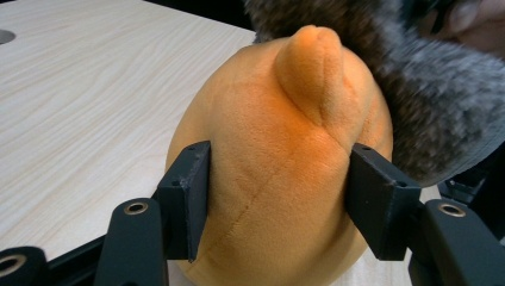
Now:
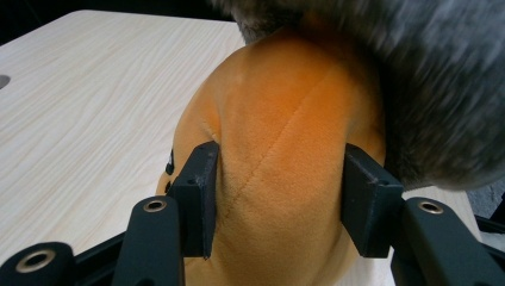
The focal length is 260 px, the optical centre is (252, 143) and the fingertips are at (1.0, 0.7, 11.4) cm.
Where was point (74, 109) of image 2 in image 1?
[86, 75]
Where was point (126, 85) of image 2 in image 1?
[141, 63]
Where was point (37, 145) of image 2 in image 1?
[45, 104]
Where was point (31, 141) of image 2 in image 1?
[39, 98]
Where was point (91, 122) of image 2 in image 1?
[104, 91]
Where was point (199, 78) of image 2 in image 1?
[212, 69]
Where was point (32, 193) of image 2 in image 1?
[36, 150]
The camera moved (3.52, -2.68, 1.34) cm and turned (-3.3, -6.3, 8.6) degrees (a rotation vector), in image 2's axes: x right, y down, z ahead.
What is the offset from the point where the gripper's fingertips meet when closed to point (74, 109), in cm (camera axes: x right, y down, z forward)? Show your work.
Match in image 1: (86, 75)
Lens distortion: small
Without the rotation = (86, 75) rotated by (3.3, 6.3, -8.6) degrees = (113, 86)
Parallax in x = 113 - 74 = 39 px
Pixels from centre = 113 - 252 = -139 px
Depth = (focal length · move right - pixels from centre · move ahead) / parallax = (260 · 3.52 - (-139) · 1.34) / 39 = (915.2 - (-186.26)) / 39 = 1101.46 / 39 = 28.2 cm
Right of the camera ≈ -19.6 cm
Down from the camera ≈ -3.8 cm
From the fingertips = (right, down, depth) - fingertips = (-19.6, -3.8, 28.2) - (1.0, 0.7, 11.4) = (-20.6, -4.5, 16.8) cm
Would the fingertips close on that exact spot? no
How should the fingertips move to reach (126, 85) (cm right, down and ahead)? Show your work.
Match in image 1: (141, 63)
Lens distortion: small
Without the rotation = (141, 63) rotated by (3.3, 6.3, -8.6) degrees = (160, 65)
Parallax in x = 160 - 126 = 34 px
Pixels from centre = 160 - 252 = -92 px
Depth = (focal length · move right - pixels from centre · move ahead) / parallax = (260 · 3.52 - (-92) · 1.34) / 34 = (915.2 - (-123.28)) / 34 = 1038.48 / 34 = 30.5 cm
Right of the camera = (x - centre x) · depth / focal length = (126 - 252) · 30.5 / 260 = -14.8 cm
Down from the camera = (y - centre y) · depth / focal length = (85 - 143) · 30.5 / 260 = -6.8 cm
From the fingertips = (right, down, depth) - fingertips = (-14.8, -6.8, 30.5) - (1.0, 0.7, 11.4) = (-15.8, -7.5, 19.1) cm
Would the fingertips close on that exact spot? no
